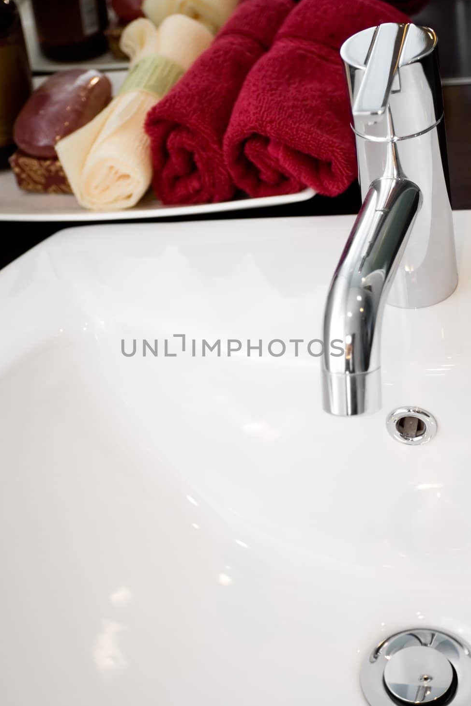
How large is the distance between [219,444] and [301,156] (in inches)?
8.7

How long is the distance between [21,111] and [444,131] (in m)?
0.39

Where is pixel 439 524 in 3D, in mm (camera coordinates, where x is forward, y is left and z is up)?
(488, -119, -100)

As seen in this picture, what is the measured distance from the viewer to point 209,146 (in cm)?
62

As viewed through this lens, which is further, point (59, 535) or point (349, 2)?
point (349, 2)

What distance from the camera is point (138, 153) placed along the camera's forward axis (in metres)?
0.64

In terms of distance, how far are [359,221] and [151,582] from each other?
0.80 ft

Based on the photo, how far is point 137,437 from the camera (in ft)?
1.77

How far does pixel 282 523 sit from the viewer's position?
20.2 inches

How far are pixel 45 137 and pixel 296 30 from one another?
0.22 m

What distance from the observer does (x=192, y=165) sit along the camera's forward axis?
25.6 inches

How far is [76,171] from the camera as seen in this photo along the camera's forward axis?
2.17ft

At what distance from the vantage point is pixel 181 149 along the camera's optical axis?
63 centimetres

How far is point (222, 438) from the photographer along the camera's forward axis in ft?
1.73

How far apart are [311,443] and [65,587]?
0.17 metres

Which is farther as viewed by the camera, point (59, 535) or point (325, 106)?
point (325, 106)

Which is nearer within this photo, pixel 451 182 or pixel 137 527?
pixel 137 527

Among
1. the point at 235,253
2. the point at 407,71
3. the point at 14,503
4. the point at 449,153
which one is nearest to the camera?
the point at 407,71

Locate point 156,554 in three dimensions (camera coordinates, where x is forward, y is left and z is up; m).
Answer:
(0.50, 0.05, -0.12)

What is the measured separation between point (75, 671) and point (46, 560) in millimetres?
65

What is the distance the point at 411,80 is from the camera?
416 mm

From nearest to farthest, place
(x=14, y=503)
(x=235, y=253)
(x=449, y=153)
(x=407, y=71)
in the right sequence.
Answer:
(x=407, y=71), (x=14, y=503), (x=235, y=253), (x=449, y=153)

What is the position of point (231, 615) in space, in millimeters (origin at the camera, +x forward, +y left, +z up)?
(487, 2, -153)
